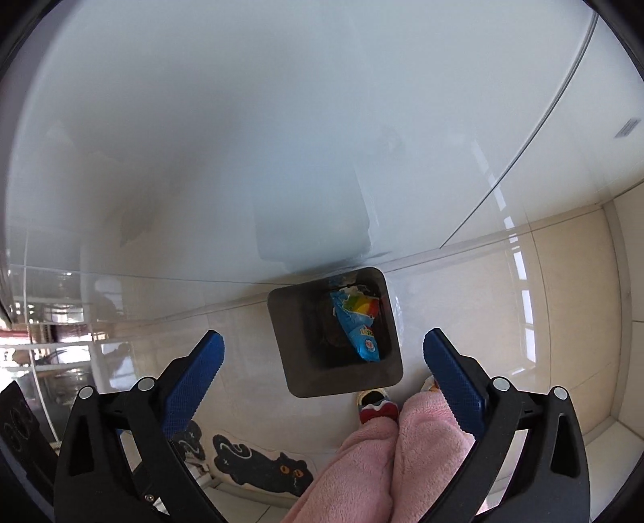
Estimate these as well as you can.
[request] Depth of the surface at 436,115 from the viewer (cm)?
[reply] Approximately 8.6 centimetres
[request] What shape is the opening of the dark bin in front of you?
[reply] Square with rounded corners
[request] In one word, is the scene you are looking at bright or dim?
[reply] Bright
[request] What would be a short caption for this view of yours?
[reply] Blue wrapper in a dark bin
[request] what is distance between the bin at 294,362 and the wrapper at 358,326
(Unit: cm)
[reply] Approximately 14.3 centimetres
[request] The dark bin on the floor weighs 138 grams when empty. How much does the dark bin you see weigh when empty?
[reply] 138 grams
